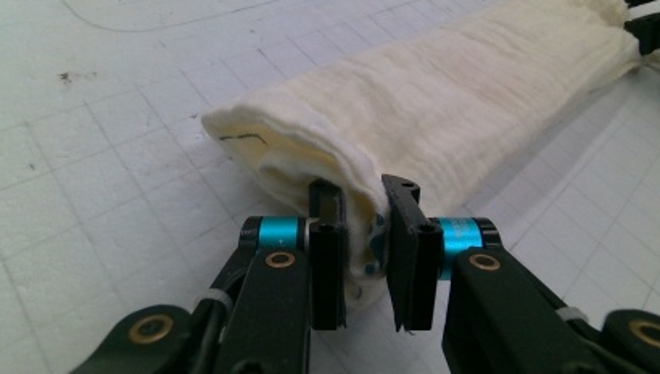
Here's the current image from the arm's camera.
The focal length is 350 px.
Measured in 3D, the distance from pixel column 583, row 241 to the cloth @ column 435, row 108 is 0.088 m.
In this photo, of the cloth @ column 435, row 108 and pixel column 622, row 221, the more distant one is pixel column 622, row 221.
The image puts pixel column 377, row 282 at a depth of 0.094 m.
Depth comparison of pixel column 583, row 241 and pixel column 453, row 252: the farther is pixel column 583, row 241.
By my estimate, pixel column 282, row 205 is 0.110 m from the camera.
